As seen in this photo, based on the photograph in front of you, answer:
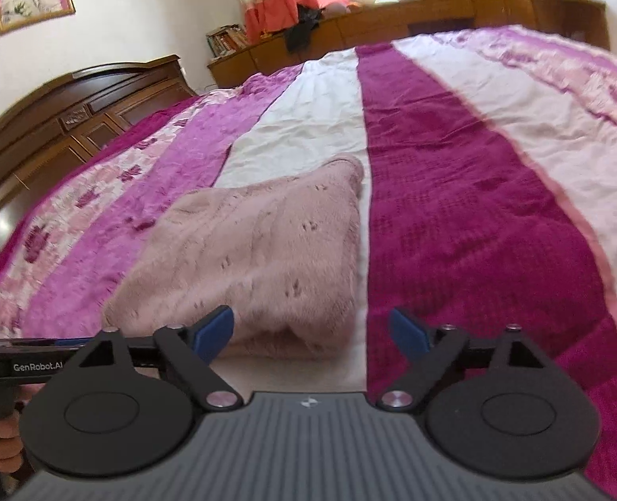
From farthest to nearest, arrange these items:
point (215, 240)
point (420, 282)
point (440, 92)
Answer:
point (440, 92), point (215, 240), point (420, 282)

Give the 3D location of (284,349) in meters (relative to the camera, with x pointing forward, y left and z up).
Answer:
(0.201, 0.017, -0.070)

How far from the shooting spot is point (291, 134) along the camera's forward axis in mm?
552

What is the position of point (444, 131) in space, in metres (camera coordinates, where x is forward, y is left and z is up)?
(0.382, -0.202, 0.175)

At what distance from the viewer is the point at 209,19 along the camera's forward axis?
2.127 metres

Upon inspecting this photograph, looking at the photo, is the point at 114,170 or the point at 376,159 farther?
the point at 114,170

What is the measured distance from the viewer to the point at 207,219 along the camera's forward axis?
1.015 ft

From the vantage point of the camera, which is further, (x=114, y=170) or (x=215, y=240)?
(x=114, y=170)

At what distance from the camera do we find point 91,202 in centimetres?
69.5

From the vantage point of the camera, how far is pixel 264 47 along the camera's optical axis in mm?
2054

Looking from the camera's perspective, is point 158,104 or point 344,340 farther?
point 158,104

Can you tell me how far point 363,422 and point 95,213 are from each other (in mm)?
865

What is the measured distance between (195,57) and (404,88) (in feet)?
7.642

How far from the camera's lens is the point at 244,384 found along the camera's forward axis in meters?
0.207

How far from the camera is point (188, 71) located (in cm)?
196.1

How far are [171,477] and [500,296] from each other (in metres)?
0.201

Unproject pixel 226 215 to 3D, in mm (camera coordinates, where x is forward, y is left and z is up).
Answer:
(302, 86, 36)

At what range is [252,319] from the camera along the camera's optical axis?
0.580ft

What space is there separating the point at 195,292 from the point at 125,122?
1.514 m

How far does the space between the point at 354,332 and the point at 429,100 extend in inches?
18.01

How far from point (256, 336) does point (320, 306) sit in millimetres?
65

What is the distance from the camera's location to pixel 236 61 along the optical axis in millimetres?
2168

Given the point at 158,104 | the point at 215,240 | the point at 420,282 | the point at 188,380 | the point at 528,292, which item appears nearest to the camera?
the point at 188,380
